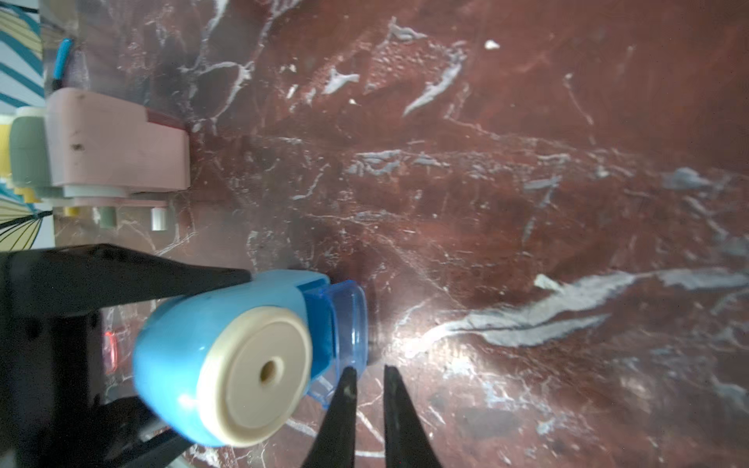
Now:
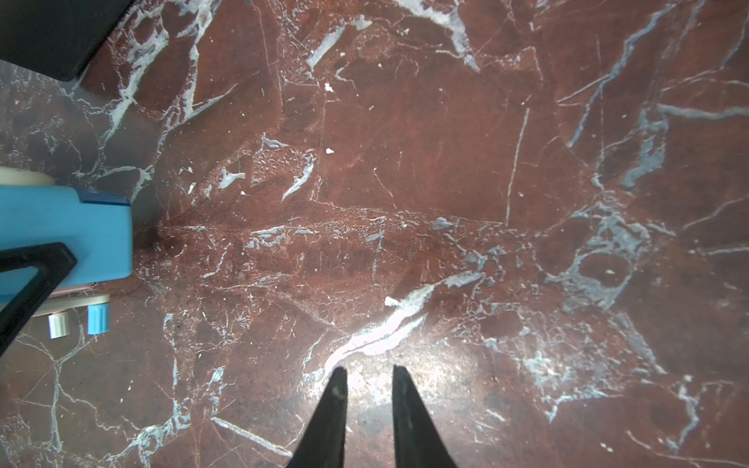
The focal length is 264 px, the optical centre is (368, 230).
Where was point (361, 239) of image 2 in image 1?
[517, 184]
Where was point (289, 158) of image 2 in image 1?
[424, 55]
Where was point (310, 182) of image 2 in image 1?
[451, 92]
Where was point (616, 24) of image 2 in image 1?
out of view
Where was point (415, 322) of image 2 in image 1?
[582, 321]
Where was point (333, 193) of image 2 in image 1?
[484, 111]
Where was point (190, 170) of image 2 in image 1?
[292, 68]
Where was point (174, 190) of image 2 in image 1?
[273, 93]
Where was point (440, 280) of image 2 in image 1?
[651, 272]
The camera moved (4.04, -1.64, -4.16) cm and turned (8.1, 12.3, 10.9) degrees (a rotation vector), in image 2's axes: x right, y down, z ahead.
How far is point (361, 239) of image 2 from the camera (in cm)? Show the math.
Match in image 1: (517, 184)
Lens distortion: small
Without the rotation = (517, 184) rotated by (-8.1, -12.3, -10.9) degrees = (441, 205)
Parallax in x = 441 − 361 = 80 px
Pixels from centre = 441 − 368 = 73 px
Depth = (focal length × move right − pixels from centre × move ahead) ÷ parallax = (264 × 4.04 − 73 × (-4.16)) ÷ 80 = (1066.56 − (-303.68)) ÷ 80 = 1370.24 ÷ 80 = 17.1 cm
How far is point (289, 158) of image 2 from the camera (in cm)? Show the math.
Match in image 1: (424, 55)
Lens distortion: small, but non-square pixels can throw off triangulation
Estimated depth ≈ 18.7 cm
